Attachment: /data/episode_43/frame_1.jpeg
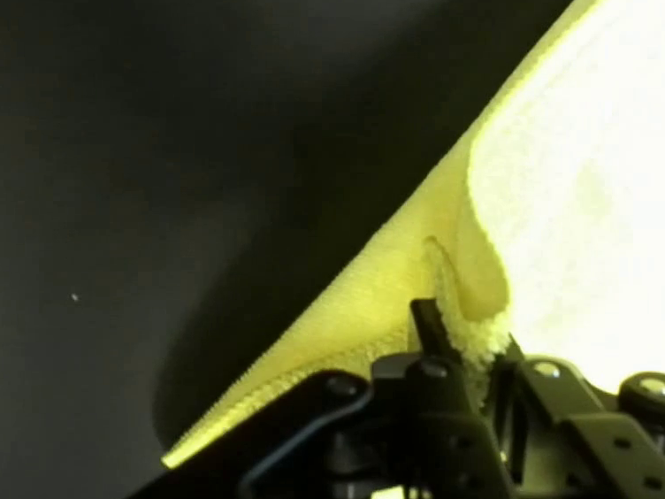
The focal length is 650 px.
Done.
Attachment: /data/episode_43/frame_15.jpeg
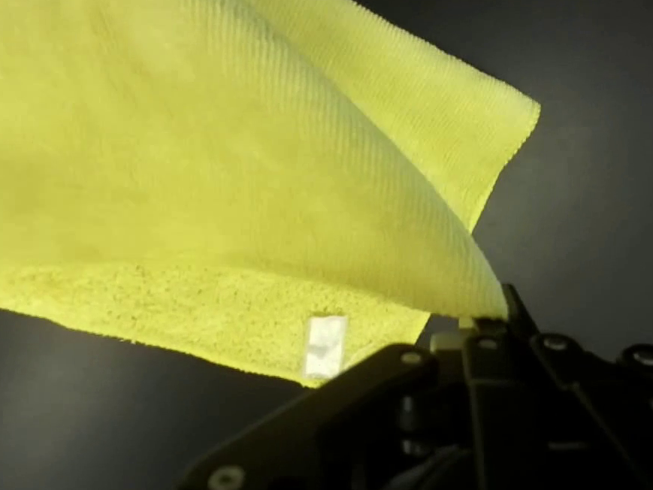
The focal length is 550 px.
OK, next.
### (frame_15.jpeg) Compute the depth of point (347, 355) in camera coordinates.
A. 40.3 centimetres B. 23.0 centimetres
B

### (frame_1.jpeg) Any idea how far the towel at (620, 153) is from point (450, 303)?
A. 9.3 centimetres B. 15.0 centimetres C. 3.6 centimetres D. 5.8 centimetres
A

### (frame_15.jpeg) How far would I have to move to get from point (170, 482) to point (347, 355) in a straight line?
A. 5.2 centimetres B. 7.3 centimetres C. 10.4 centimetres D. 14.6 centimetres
D

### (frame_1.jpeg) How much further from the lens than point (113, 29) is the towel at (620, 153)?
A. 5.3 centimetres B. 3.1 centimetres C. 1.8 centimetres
B

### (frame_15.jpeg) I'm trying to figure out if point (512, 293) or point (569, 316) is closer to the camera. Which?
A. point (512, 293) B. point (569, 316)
A

